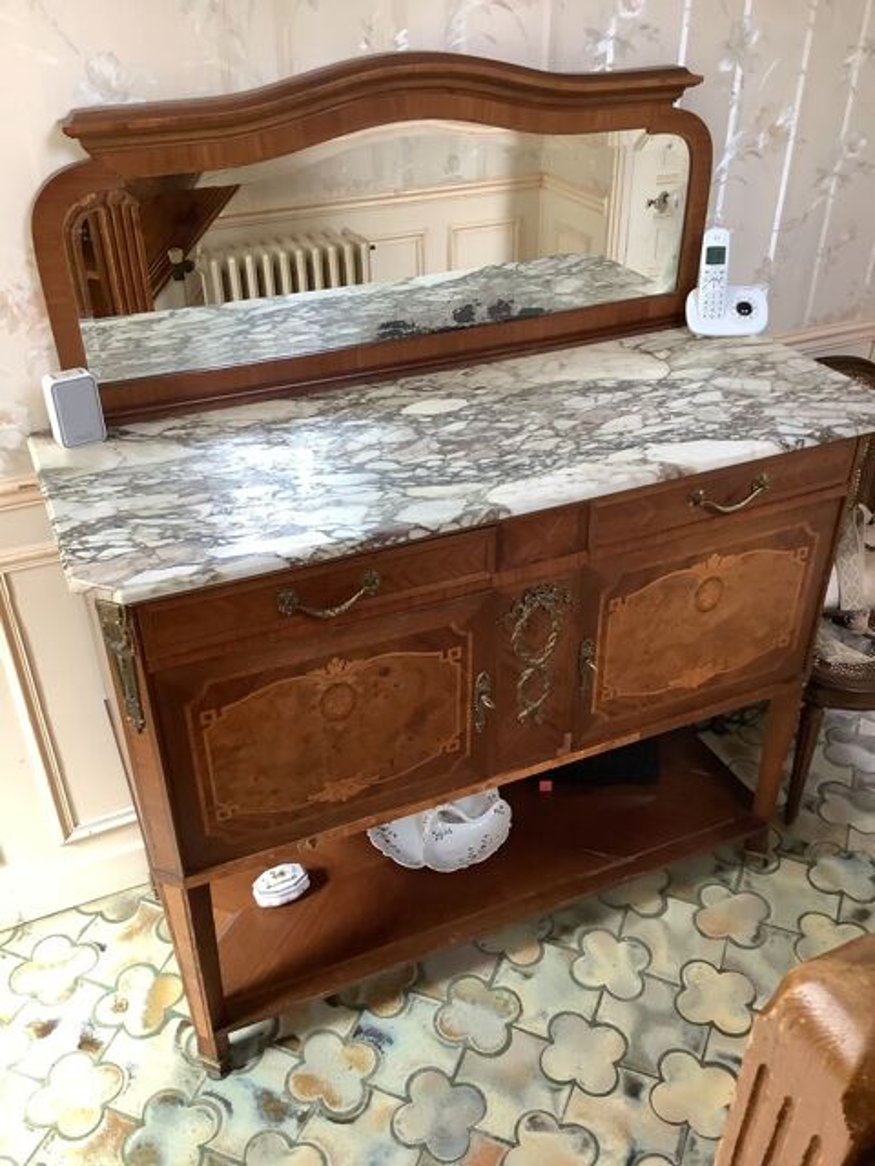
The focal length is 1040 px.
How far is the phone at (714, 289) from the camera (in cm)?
176.5
